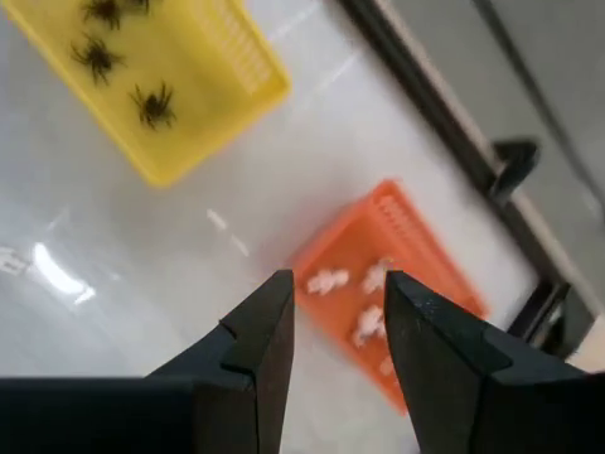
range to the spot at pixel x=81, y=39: 0.272 meters
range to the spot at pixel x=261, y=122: 0.325 meters
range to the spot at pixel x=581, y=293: 0.445 meters
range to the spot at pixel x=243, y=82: 0.308 meters
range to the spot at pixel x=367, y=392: 0.370 meters
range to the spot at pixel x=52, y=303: 0.277 meters
